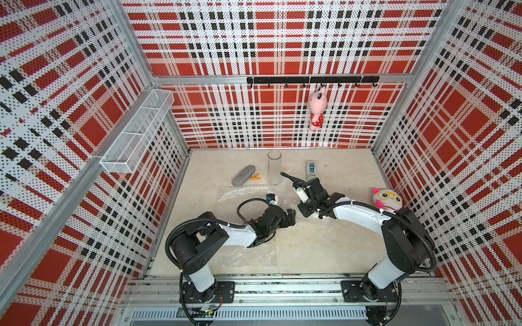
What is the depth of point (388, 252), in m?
0.488
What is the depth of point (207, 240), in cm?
51.5
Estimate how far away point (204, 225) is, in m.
0.495
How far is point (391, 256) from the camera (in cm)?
49.1
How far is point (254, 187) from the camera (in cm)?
103.1
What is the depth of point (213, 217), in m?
0.514
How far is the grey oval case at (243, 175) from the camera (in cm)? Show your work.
True span ≈ 16.3 cm
Edges: (233, 185), (253, 165)
Span in pixels = √((253 − 233)² + (185 − 165)²) = 28 px
Focal length ≈ 200 px
Distance from the camera = focal length × true span ÷ span in pixels = 200 × 16.3 ÷ 28 = 116.4 cm
